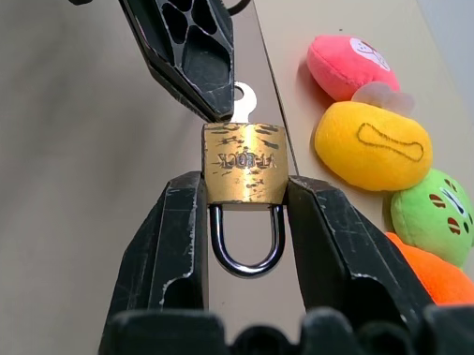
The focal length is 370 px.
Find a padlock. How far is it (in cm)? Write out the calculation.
Location: (244, 155)
Edges: (245, 124), (245, 276)
Span in the image = 276 - 124 = 152 px
True span ≈ 4.5 cm
Depth = focal length × true span / span in the image = 370 × 4.5 / 152 = 11.0 cm
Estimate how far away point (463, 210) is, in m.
0.315
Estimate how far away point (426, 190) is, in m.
0.313
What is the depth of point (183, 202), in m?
0.085
